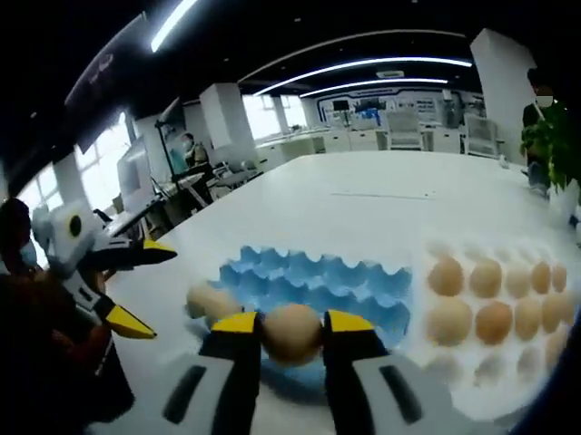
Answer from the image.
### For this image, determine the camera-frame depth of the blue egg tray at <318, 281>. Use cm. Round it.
19

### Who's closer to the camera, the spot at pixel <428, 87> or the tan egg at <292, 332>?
tan egg at <292, 332>

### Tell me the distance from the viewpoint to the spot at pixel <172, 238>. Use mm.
495

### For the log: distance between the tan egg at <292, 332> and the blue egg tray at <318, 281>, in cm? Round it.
9

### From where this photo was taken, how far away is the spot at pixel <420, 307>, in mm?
128

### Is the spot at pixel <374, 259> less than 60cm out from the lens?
Yes

